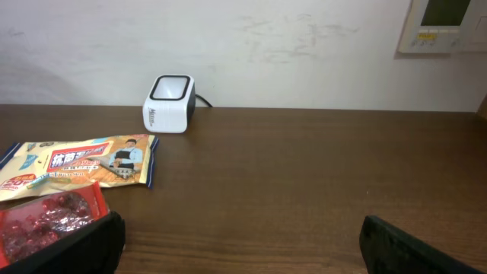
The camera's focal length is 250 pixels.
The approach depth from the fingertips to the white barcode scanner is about 39.1 cm.
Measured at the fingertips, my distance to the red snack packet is 26.9 cm.
